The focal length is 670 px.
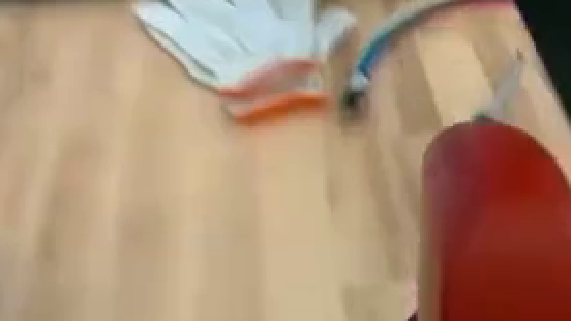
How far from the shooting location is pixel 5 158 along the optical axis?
484mm

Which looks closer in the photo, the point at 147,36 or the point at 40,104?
the point at 40,104

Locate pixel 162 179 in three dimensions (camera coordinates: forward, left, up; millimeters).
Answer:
(459, 79, -13)

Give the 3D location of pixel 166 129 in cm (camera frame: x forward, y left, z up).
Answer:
(49.5, 8.1, 2.1)

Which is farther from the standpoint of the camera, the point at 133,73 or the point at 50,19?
the point at 50,19

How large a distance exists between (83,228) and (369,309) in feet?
0.603

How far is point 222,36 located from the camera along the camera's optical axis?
55.4cm

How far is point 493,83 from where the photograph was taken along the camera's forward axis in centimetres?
51.0

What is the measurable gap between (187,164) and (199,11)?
171mm

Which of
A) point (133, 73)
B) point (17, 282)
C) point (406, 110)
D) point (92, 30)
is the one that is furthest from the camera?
point (92, 30)

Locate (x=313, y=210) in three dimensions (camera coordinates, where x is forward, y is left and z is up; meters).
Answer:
(0.428, -0.019, -0.032)

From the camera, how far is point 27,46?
1.916 feet

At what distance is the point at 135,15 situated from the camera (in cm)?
59.8

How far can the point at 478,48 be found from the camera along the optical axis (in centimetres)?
54.6

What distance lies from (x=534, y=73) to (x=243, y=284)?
291mm

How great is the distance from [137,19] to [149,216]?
0.231m

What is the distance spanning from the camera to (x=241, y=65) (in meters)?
0.523

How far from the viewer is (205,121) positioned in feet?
1.641

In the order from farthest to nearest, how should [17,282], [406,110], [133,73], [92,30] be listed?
[92,30] → [133,73] → [406,110] → [17,282]

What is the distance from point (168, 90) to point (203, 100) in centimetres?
3.2

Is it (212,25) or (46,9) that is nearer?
(212,25)

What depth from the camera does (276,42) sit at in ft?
1.781

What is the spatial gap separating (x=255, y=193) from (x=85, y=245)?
106 millimetres
